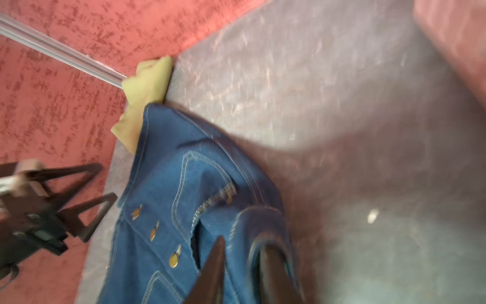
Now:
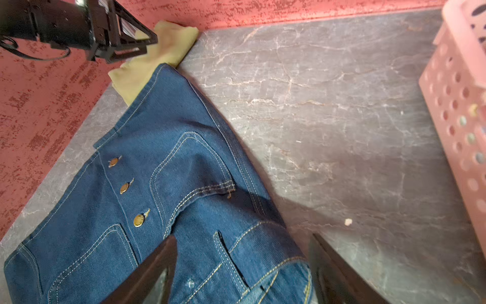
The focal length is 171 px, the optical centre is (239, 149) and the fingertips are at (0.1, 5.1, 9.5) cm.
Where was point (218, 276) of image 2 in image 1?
out of view
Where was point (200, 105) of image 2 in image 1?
[191, 125]
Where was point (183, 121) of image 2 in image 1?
[180, 146]
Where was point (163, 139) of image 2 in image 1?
[169, 172]
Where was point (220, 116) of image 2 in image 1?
[211, 127]
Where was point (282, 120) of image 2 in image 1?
[269, 120]
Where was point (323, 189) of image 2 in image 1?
[332, 185]
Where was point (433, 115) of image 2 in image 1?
[443, 53]
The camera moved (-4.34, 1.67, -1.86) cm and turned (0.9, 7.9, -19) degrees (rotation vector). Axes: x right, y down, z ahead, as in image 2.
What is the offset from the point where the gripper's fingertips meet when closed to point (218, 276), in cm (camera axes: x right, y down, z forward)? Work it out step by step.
Same point in image 1: out of view, so can't triangulate
Depth by eye: about 18.7 cm
Right of the camera: about -2.3 cm
Down from the camera: about 13.0 cm
From the fingertips = (right, down, depth) - fingertips = (-2.3, 13.0, 18.7) - (0.1, 5.1, 9.5) = (-2.4, 7.9, 9.2) cm
Would closing now pinch that exact spot? no
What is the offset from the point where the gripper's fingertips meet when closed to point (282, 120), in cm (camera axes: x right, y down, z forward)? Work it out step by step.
Same point in image 1: (269, 120)
Lens distortion: small
Without the rotation = (269, 120) rotated by (-0.9, -7.9, 19) degrees = (253, 130)
Disparity in x = 253 - 282 = -29 px
Pixels from centre = 253 - 239 = 14 px
Depth = (focal length * move right - pixels from centre * move ahead) / disparity = (171 * (-4.34) - 14 * (-1.86)) / (-29) = (-742.14 - (-26.04)) / (-29) = -716.1 / (-29) = 24.7 cm
Right of the camera: about 6.1 cm
Down from the camera: about -3.8 cm
From the fingertips = (right, down, depth) - fingertips = (6.1, -3.8, 24.7) - (0.1, 5.1, 9.5) = (6.0, -8.9, 15.2) cm
Would closing now pinch that exact spot? no
